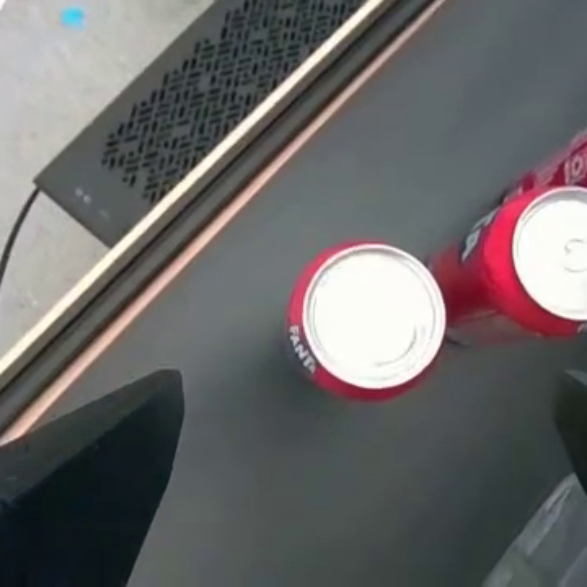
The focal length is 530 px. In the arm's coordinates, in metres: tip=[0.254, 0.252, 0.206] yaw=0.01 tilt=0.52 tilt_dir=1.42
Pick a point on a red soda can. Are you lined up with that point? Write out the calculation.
Red soda can: pixel (367, 304)
Spot straight below the gripper: (340, 390)
Offset right in the picture ~ 0.009 m
Offset up in the picture ~ 0.032 m
Picture right, in the arm's axes = (cos(yaw), sin(yaw)) = (cos(0.01), sin(0.01)) = (1.000, 0.010)
Picture up, in the arm's axes = (-sin(yaw), cos(yaw)) = (-0.010, 1.000)
Move = offset right * picture right + offset up * picture up = 0.009 * (1.000, 0.010) + 0.032 * (-0.010, 1.000) = (0.009, 0.032) m
New position = tip + move = (0.254, 0.252) + (0.009, 0.032) = (0.263, 0.284) m
Distance to move = sqrt(0.009**2 + 0.032**2) = 0.033 m
Lined up (within 0.02 m)? 0.033 >= 0.02, so no
